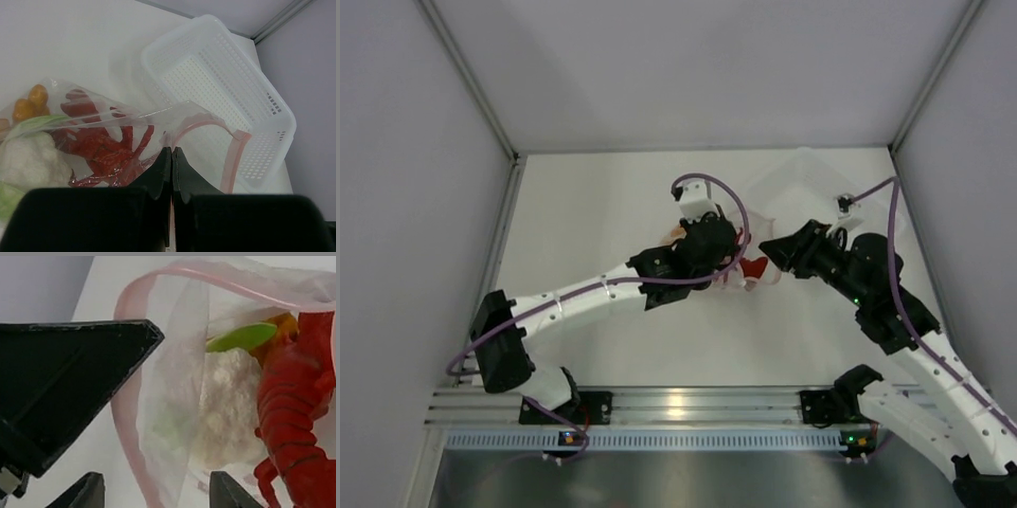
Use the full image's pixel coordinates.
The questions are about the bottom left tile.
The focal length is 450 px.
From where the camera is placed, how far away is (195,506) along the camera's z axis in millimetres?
485

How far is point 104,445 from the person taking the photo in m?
0.643

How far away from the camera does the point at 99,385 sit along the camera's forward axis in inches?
7.91

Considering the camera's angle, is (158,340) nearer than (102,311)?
Yes

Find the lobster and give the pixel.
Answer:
(304, 437)

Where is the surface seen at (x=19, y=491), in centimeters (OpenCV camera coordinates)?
(-5.8, 4.3, 17.4)

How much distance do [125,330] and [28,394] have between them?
5.2 cm

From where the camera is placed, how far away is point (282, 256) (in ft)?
1.746

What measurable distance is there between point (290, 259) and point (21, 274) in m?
0.533

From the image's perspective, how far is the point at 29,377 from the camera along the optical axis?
0.191 metres

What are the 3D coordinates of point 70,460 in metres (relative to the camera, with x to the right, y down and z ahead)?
(-0.150, 0.121, 0.688)

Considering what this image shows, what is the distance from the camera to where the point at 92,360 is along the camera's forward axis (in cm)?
20.1

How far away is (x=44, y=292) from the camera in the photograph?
2.905ft

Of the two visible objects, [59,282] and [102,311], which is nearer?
[102,311]

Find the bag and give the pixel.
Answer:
[173, 402]

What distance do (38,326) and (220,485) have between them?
0.357ft

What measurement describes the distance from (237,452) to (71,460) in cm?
35.7

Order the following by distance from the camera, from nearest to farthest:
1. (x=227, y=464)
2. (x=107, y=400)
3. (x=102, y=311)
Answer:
1. (x=107, y=400)
2. (x=227, y=464)
3. (x=102, y=311)

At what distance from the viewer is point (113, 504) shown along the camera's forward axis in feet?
1.918
